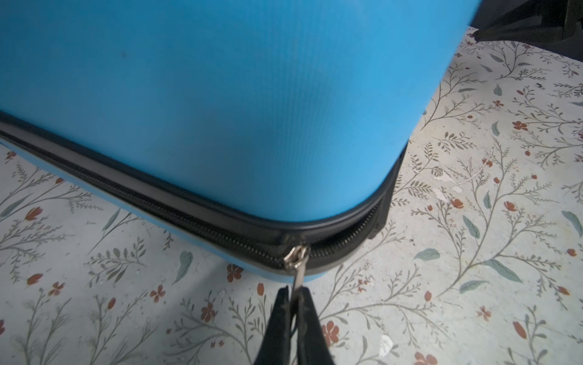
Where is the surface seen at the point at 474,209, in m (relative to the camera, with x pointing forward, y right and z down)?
(0.224, 0.200, 0.027)

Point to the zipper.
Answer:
(157, 208)

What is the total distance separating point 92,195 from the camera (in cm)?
23.3

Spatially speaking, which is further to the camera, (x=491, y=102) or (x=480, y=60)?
(x=480, y=60)

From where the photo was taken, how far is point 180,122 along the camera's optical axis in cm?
6.1

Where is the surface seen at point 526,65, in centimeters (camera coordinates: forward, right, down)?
(36.5, 41.9, -19.5)

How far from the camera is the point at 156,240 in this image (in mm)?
206

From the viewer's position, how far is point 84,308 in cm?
17.6

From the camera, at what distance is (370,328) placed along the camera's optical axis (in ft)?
0.55

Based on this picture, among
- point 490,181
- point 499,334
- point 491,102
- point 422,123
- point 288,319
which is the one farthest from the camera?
point 491,102

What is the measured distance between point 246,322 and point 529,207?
1.033 ft

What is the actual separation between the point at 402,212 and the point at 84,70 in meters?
0.25

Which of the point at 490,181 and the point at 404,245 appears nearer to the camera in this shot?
the point at 404,245

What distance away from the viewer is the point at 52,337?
6.52 inches

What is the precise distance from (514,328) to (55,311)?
1.269ft

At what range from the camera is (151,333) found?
167 mm

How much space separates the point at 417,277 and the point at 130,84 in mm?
235

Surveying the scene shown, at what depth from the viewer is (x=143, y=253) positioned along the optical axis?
19.9 centimetres
